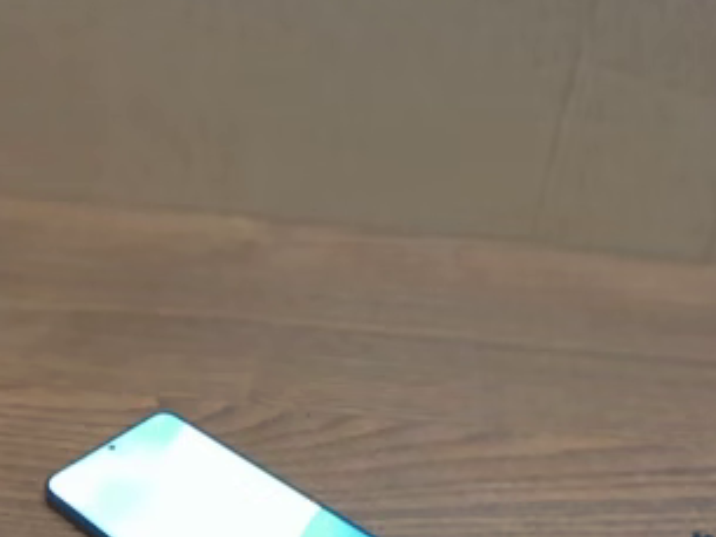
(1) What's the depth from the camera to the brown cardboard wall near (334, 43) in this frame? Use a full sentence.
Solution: The photo places the brown cardboard wall near (334, 43) at a depth of 57.5 cm.
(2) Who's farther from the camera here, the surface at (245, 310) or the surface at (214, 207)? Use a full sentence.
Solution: Out of the surface at (245, 310) and the surface at (214, 207), the one further from the camera is the surface at (214, 207).
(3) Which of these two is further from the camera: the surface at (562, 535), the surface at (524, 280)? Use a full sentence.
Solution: Of the surface at (562, 535) and the surface at (524, 280), the camera is farther from the surface at (524, 280).
